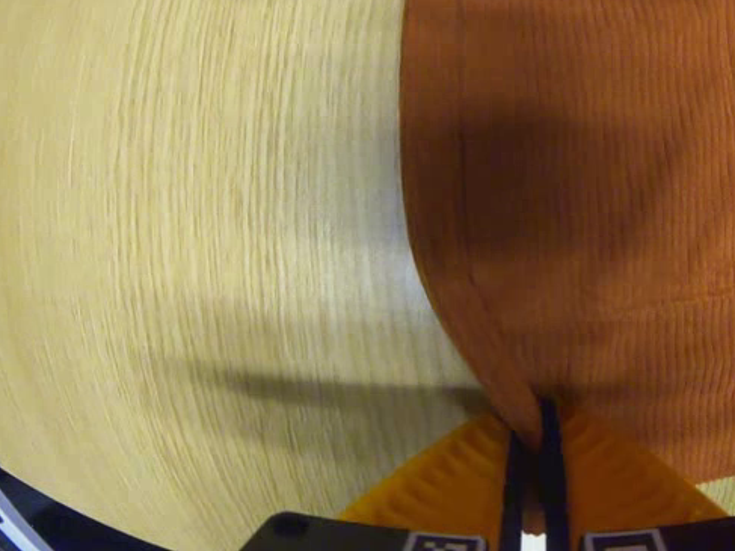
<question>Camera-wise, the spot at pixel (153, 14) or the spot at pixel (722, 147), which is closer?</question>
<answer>the spot at pixel (722, 147)</answer>
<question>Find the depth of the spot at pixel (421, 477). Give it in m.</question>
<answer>roughly 0.114 metres</answer>
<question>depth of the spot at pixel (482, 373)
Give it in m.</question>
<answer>roughly 0.149 metres</answer>
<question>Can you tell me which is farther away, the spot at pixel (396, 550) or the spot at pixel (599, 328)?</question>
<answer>the spot at pixel (599, 328)</answer>
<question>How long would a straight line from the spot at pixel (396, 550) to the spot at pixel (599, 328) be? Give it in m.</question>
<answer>roughly 0.102 metres</answer>
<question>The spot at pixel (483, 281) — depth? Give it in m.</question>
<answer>roughly 0.146 metres</answer>
